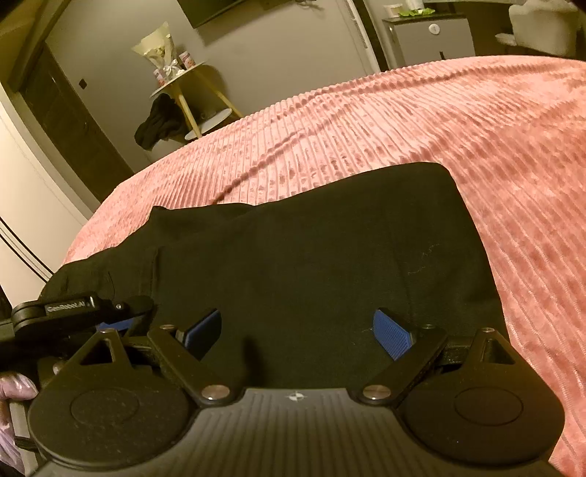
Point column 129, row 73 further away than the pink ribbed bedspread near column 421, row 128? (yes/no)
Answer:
Yes.
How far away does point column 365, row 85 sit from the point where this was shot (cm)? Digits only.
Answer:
37.4
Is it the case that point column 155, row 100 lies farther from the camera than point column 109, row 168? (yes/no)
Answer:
No.
